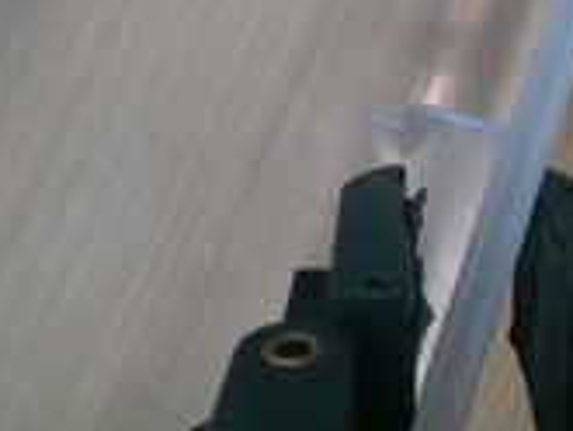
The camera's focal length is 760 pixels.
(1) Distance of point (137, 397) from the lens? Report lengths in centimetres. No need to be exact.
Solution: Maybe 19 centimetres.
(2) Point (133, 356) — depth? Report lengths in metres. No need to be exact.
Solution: Estimated at 0.19 metres.
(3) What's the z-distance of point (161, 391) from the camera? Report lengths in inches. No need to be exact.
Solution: I'd say 7 inches.
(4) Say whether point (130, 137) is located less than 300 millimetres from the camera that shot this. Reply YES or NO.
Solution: YES
